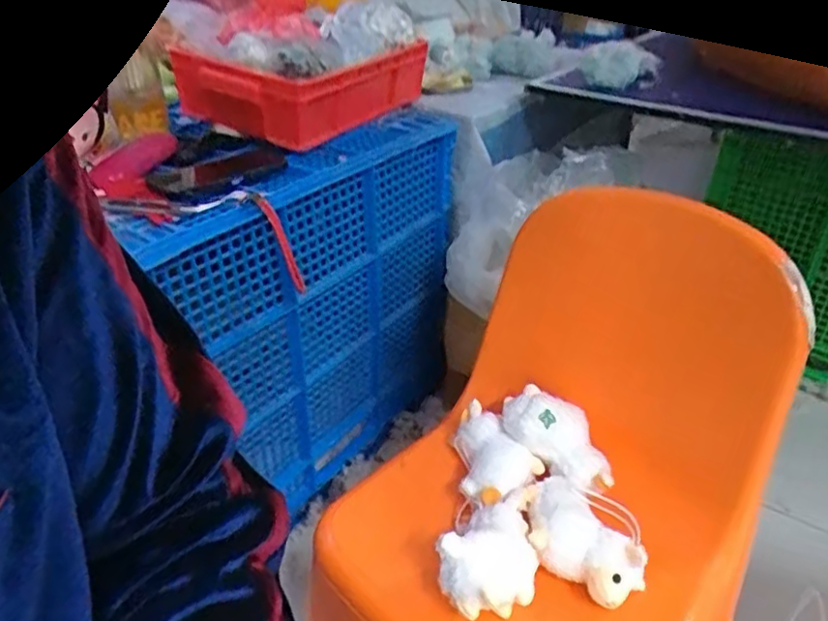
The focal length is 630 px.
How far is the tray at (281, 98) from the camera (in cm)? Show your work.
Endpoints: (179, 100), (420, 93)
Real span ≈ 36.5 cm
Span in pixels = √((420 - 179)² + (100 - 93)²) = 241 px
Distance from the camera = focal length × real span / span in pixels = 630 × 36.5 / 241 = 95.4 cm
